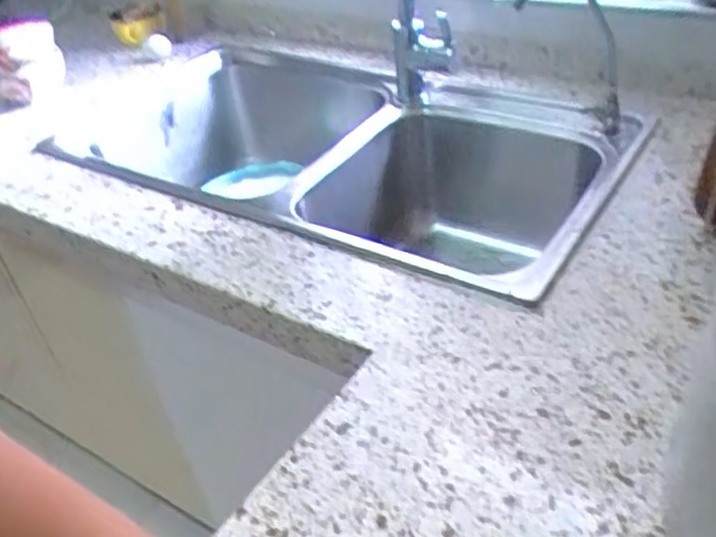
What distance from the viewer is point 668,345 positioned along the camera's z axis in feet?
1.86

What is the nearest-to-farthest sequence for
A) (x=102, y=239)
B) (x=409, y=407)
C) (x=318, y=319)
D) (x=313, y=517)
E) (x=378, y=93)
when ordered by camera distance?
(x=313, y=517)
(x=409, y=407)
(x=318, y=319)
(x=102, y=239)
(x=378, y=93)

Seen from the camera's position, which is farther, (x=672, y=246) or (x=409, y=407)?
(x=672, y=246)

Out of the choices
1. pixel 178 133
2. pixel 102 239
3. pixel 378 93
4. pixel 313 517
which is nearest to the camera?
pixel 313 517

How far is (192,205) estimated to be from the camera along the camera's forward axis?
31.61 inches

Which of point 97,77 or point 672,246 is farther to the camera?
point 97,77

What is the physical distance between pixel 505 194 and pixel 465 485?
583 mm

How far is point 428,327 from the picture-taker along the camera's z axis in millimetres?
610

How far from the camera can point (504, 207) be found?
1.01 metres

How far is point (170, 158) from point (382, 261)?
1.853 ft

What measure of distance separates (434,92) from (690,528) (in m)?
0.71

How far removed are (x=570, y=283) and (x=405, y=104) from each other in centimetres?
41.9

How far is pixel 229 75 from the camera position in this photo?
112.9 cm

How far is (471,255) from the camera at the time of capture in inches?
39.26

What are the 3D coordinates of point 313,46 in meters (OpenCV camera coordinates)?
(-0.072, -0.358, 1.119)

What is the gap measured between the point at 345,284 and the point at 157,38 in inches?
29.05

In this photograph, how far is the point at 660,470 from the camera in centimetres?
47.2

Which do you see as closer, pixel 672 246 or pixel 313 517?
pixel 313 517

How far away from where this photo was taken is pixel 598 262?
25.92 inches

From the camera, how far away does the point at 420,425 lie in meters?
0.53

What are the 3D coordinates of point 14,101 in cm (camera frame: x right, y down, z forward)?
(-52.8, -25.6, 106.8)

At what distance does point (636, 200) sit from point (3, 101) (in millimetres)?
934

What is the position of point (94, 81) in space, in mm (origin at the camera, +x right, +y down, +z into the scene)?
(-435, -309, 1147)
